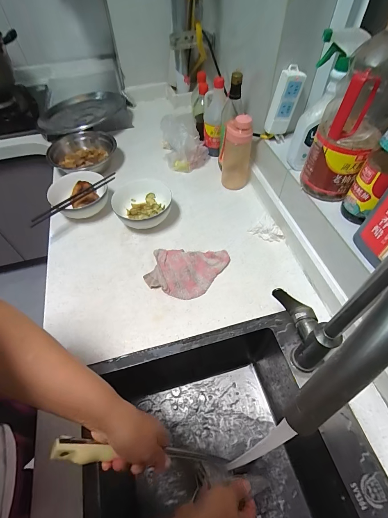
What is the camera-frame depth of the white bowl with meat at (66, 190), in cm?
71.0
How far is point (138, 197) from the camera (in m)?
0.654
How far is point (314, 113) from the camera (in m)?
0.491
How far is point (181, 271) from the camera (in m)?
0.583
